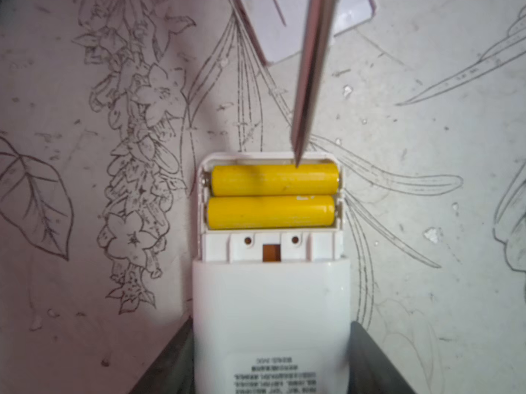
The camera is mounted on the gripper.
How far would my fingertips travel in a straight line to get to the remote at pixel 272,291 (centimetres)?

2.6 centimetres

